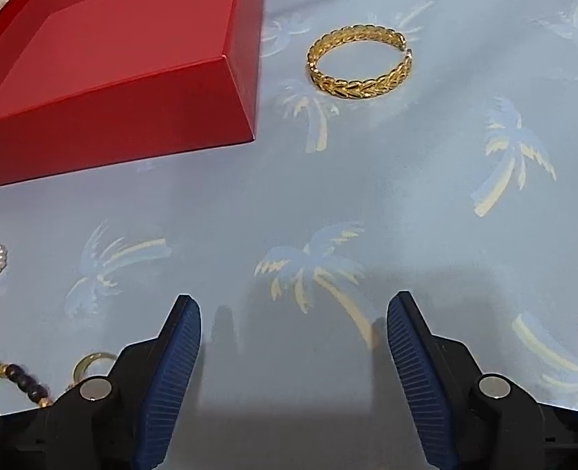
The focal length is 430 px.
I wonder if the spot at pixel column 552, row 443 is further away from the camera than the spot at pixel column 417, row 445. Answer: No
What's the camera depth reading for the spot at pixel column 206, row 222? Roughly is fine. Answer: 18 cm
What's the depth of the spot at pixel column 531, row 402 in this frame? Roughly is fine. Answer: 7 cm
Which has more distance from the camera: the spot at pixel column 549, row 114 or the spot at pixel column 558, row 412? Answer: The spot at pixel column 549, row 114
In the actual world, the spot at pixel column 549, row 114 is how far from the spot at pixel column 206, row 222? Roughly is fine. Answer: 16 cm
For this image, is the spot at pixel column 463, row 254 less than 33 cm away from the camera? Answer: Yes
Straight-line distance, the spot at pixel column 463, row 254 to the spot at pixel column 558, row 412? Roughly is fine. Answer: 8 cm
The spot at pixel column 552, row 443 to the spot at pixel column 417, row 445, how far? Roughly is fine. Answer: 5 cm
